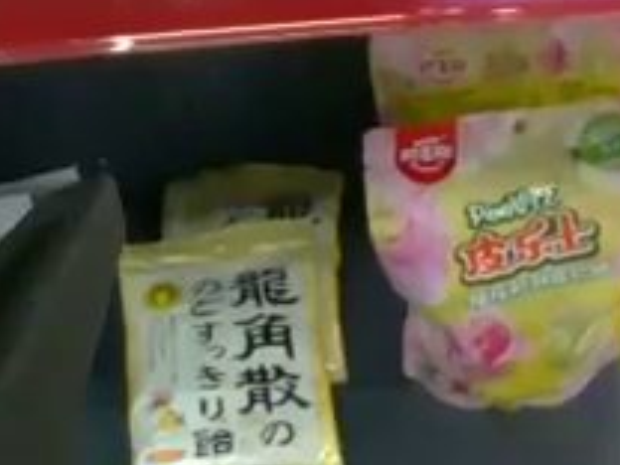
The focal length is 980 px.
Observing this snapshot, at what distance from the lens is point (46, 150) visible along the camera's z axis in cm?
74.2

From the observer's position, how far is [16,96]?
2.309 feet

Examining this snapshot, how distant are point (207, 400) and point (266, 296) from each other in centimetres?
8.1

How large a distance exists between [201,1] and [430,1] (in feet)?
0.206

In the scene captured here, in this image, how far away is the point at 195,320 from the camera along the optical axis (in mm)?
647

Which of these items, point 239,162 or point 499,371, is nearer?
point 499,371

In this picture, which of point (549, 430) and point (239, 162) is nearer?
point (549, 430)

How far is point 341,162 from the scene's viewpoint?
755 millimetres

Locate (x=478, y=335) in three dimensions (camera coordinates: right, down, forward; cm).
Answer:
(9.9, 6.0, 56.7)

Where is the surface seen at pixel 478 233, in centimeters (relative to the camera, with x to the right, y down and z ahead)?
(9.3, 0.1, 53.1)

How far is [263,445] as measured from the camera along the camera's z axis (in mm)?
598

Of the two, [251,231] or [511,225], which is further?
[251,231]

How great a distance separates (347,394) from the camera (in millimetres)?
634

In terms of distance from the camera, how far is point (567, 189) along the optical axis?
0.521m

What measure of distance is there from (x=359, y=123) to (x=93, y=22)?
18.19 inches

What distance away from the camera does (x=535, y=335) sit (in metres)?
0.568

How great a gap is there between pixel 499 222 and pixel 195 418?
0.730 ft

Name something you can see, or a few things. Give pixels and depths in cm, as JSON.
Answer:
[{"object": "pink bag", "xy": [517, 242], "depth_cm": 53.3}, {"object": "yellow bag", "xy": [236, 368], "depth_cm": 62.6}]
